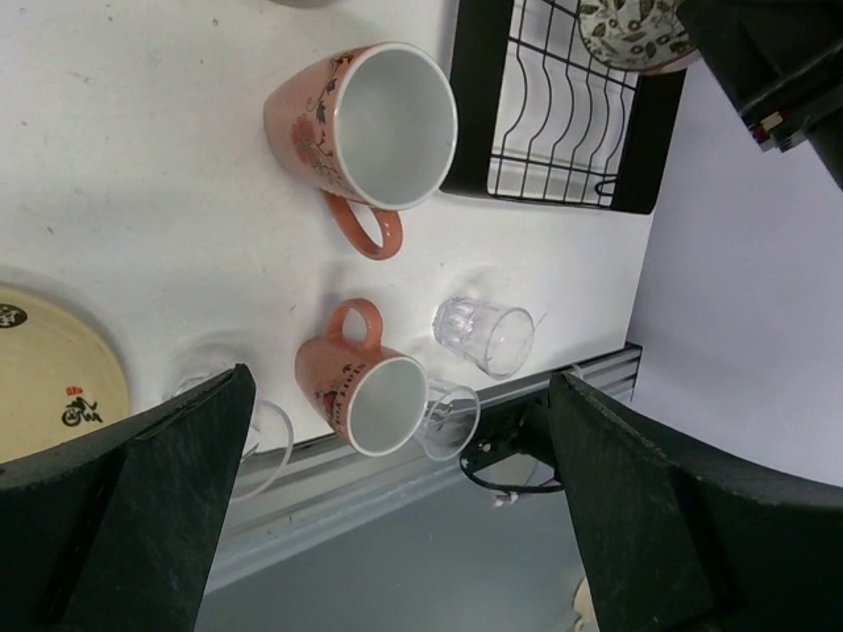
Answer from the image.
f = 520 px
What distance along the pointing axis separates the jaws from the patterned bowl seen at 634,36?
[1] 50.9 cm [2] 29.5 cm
2
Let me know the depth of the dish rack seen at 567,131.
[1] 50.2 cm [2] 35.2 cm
1
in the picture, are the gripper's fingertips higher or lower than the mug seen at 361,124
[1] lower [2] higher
1
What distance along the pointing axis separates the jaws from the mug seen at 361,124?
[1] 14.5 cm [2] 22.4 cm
2
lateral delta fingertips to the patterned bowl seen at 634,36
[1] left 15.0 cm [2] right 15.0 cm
2
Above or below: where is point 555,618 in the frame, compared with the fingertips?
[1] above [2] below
2
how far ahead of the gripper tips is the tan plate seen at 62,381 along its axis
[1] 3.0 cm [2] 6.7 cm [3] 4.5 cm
2
